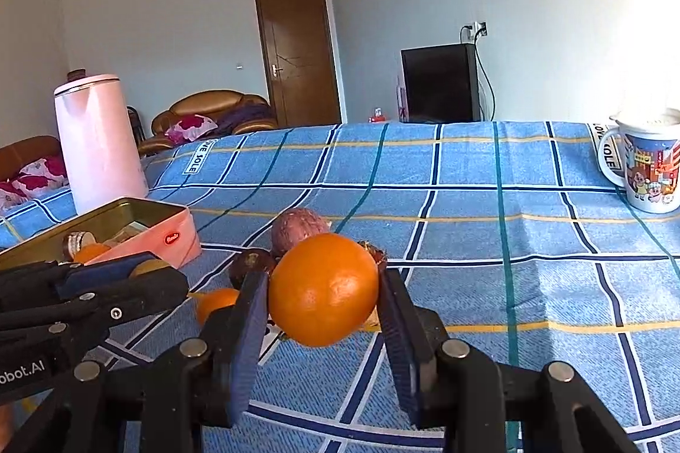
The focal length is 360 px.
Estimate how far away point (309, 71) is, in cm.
447.7
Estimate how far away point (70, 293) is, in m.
0.143
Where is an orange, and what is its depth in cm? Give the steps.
Location: (324, 285)
Endpoints: (286, 333), (360, 246)
Span in the image = sqrt((360 - 286)^2 + (333 - 246)^2) = 114 px
Physical span: about 3.7 cm
Distance from the camera = focal length * physical span / span in the image = 360 * 3.7 / 114 = 11.7 cm
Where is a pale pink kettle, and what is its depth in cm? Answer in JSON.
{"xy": [101, 157], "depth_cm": 48.6}
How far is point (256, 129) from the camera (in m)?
3.478
